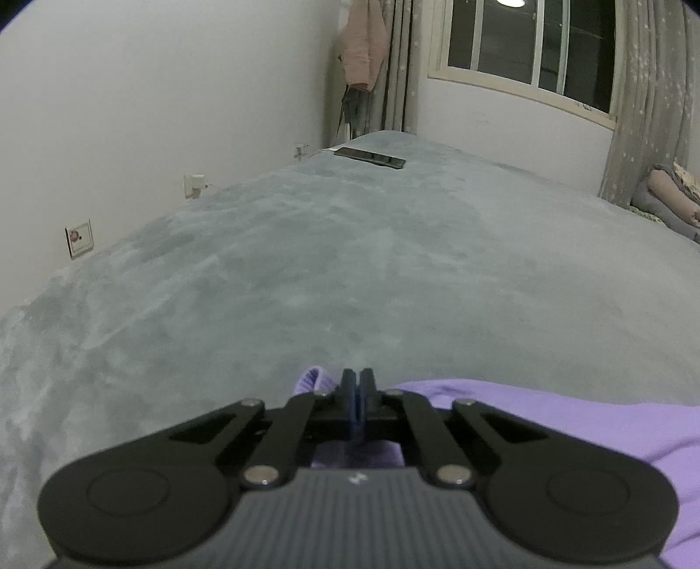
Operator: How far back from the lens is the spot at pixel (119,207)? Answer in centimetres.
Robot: 80.6 cm
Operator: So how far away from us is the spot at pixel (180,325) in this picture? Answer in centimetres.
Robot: 17.8 cm
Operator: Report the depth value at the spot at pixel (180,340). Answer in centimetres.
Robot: 16.9 cm
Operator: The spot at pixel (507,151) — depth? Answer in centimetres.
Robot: 192.9 cm
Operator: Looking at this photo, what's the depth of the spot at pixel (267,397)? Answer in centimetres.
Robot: 14.9 cm
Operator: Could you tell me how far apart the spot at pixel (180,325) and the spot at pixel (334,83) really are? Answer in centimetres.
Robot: 227.7 cm
